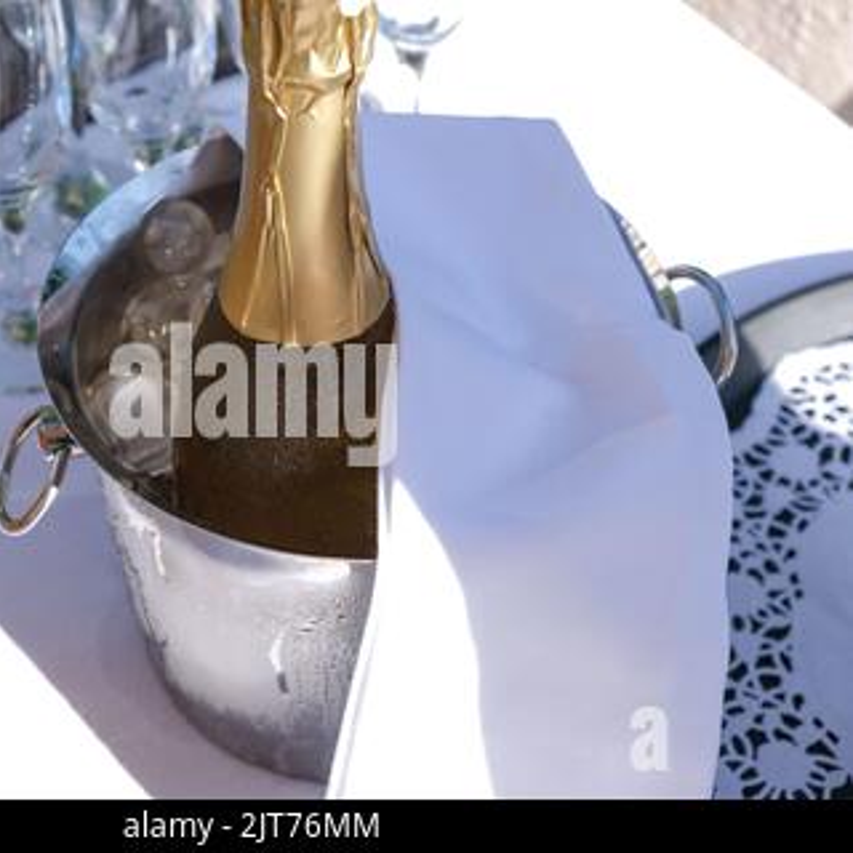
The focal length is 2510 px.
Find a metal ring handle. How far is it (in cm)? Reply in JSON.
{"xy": [54, 475], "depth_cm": 93.2}
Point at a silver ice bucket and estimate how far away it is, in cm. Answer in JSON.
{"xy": [182, 571], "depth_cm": 89.6}
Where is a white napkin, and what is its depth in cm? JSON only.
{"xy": [534, 494], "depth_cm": 89.3}
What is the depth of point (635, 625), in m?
0.865
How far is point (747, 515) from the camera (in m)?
1.077
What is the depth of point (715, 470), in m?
0.890
